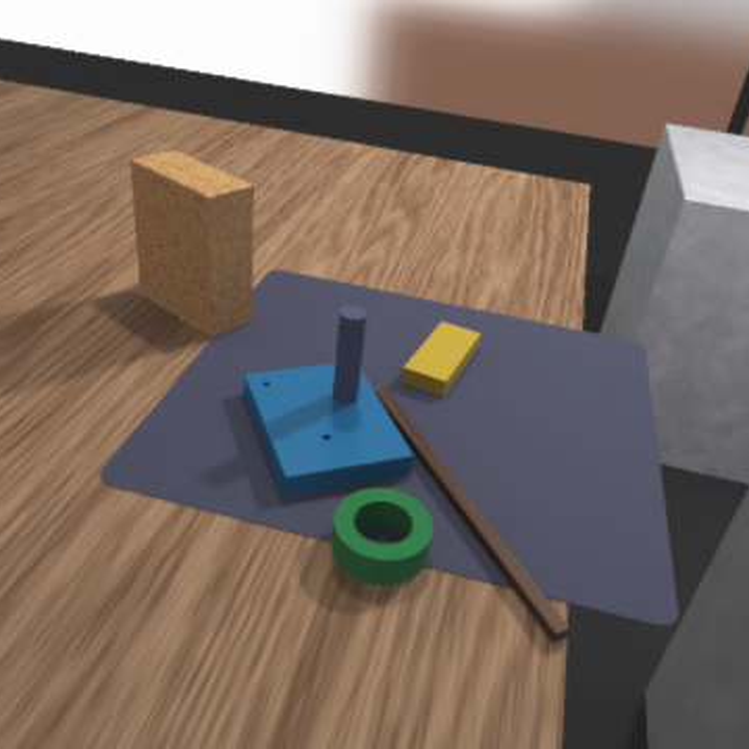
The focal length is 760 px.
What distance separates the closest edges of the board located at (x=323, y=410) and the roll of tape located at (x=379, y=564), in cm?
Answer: 2.4
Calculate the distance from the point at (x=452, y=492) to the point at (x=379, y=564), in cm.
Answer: 8.1
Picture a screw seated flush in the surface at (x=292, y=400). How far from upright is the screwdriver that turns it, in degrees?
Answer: 0
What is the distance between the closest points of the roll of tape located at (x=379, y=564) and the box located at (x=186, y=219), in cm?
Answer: 21.0
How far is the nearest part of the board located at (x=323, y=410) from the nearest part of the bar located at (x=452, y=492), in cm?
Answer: 0.5
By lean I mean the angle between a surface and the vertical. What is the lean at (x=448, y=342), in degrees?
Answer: 90
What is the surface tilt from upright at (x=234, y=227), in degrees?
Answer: 0
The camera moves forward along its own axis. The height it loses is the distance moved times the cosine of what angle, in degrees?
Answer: 56
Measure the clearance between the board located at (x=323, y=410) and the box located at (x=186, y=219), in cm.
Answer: 7.3
